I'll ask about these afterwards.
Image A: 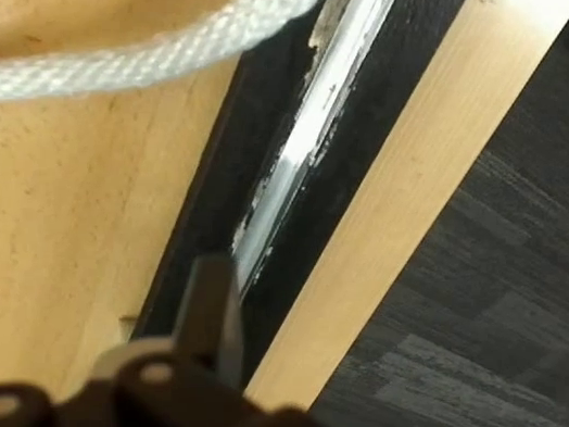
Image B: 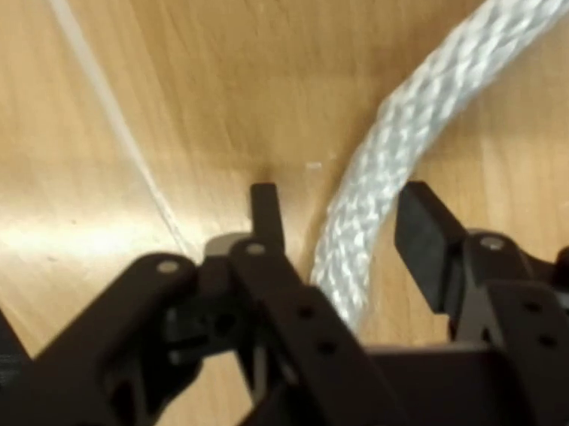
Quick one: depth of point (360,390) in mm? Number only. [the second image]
76

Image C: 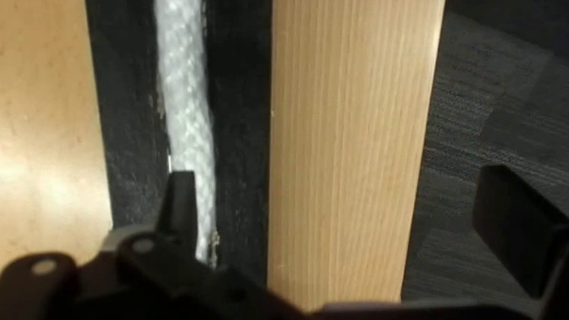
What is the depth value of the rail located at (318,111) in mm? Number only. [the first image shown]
310

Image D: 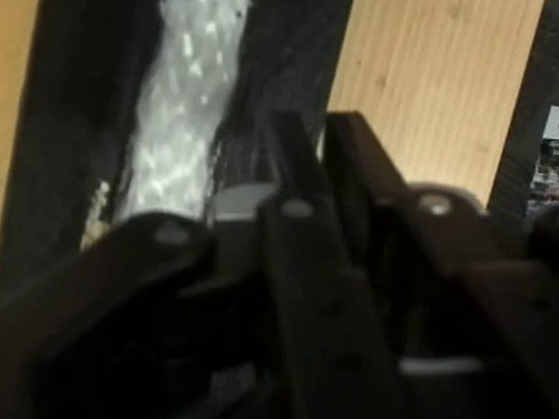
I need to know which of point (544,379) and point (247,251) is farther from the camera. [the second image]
point (247,251)

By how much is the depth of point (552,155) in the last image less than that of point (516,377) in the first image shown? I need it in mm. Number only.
854

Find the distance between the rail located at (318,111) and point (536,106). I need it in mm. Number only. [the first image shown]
1344

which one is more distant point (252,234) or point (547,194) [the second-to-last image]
point (547,194)

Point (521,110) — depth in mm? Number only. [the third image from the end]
165

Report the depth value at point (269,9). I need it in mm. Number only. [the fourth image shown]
180

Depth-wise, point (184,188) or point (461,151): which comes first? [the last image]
point (184,188)

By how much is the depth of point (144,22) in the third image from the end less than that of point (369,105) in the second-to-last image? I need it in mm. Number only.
124

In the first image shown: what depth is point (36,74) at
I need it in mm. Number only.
331

